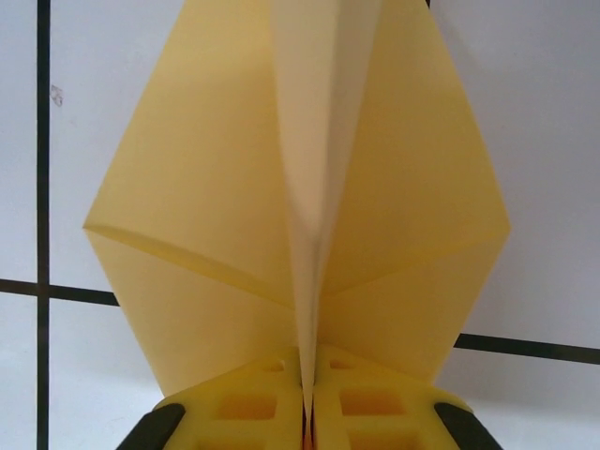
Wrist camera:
**How far off is the paper plane at [198, 206] from whoever took this picture, in m?**
0.097

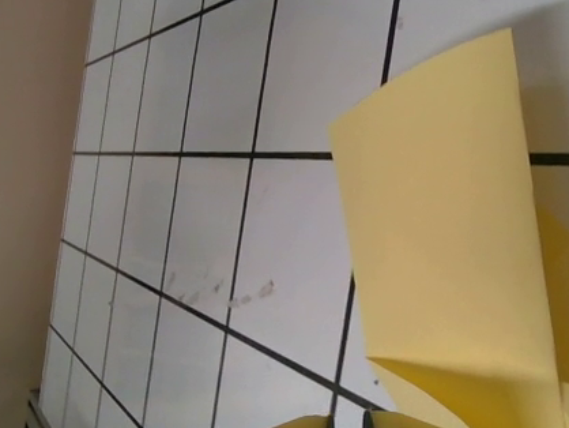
**How far off is point [53, 45] from whoever took this picture, in m?**
0.658

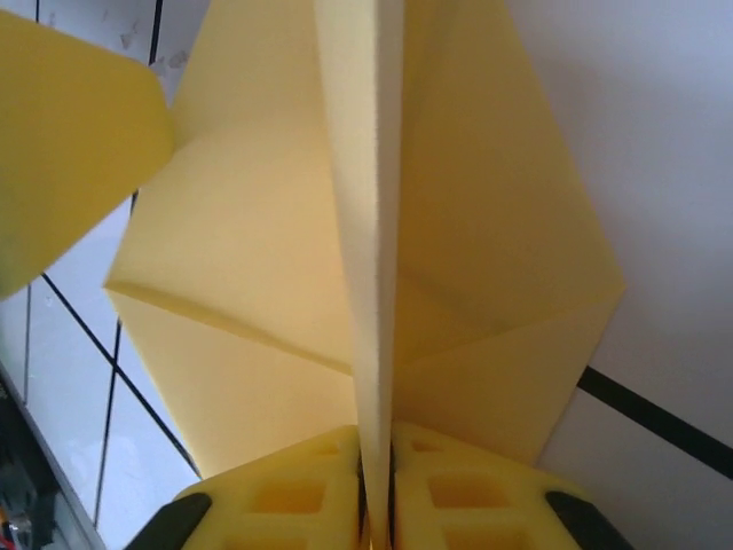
**How far off is point [679, 91] from whoever took this picture, in m?**
0.061

